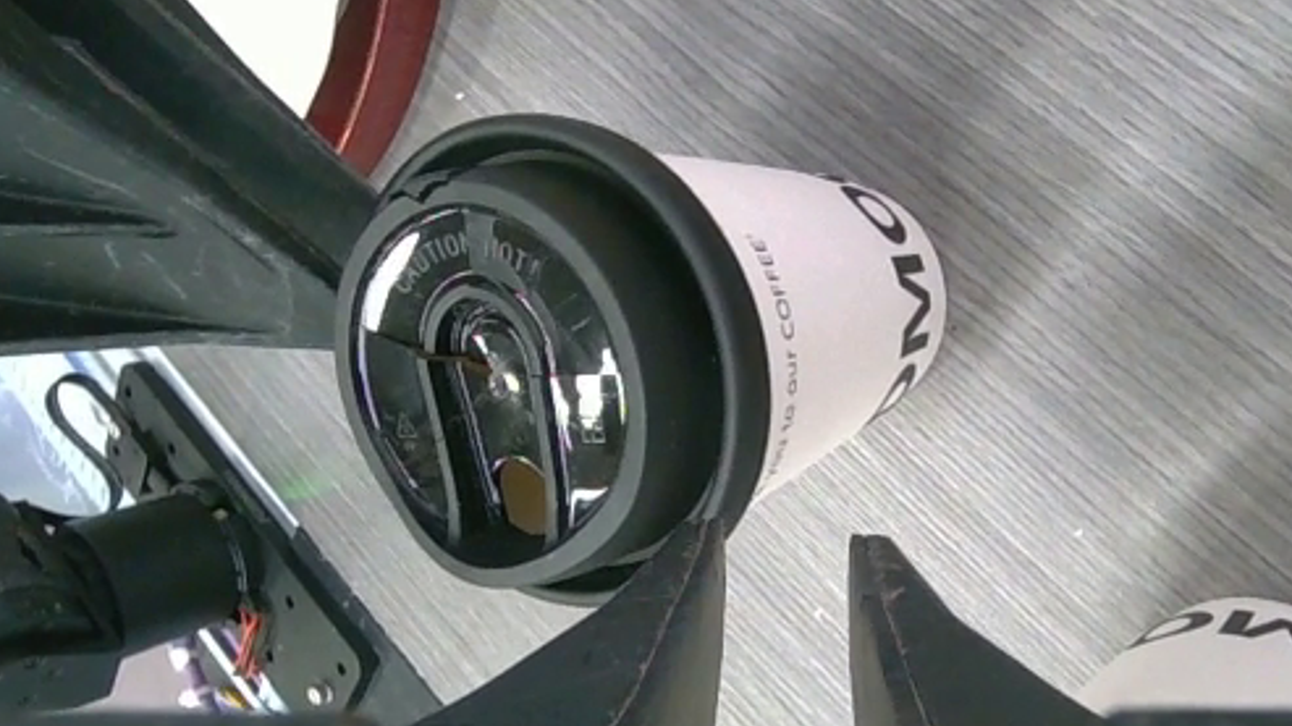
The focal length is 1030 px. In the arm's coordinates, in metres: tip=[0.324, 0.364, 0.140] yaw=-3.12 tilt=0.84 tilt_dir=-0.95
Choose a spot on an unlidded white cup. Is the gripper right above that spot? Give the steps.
Unlidded white cup: at (1243, 651)
Spot straight below the gripper: (1058, 420)
Error right in the picture ≈ 0.052 m
Error up in the picture ≈ -0.034 m
Picture right, in the arm's axes = (cos(yaw), sin(yaw)) = (cos(-3.12), sin(-3.12)) = (-1.000, -0.022)
Picture up, in the arm's axes = (-sin(yaw), cos(yaw)) = (0.022, -1.000)
Move = error right × picture right + error up × picture up = 0.052 × (-1.000, -0.022) + (-0.034) × (0.022, -1.000) = (-0.053, 0.033) m
Goal = tip + move = (0.324, 0.364) + (-0.053, 0.033) = (0.271, 0.397) m
Distance to move = √((-0.053)² + 0.033²) = 0.062 m
Lined up (within 0.02 m)? 0.062 ≥ 0.02, so no
